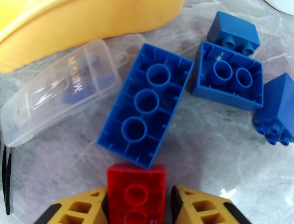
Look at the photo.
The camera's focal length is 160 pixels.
1. How far should the hand move laterally to line up with the red lego at [136, 178]? Reply in plain English.
Estimate: 0.6 centimetres to the left.
2. As viewed from the wrist camera, by how much is the red lego at [136, 178] above or below the gripper's line? Reply in plain English.
Estimate: 1.8 centimetres up.
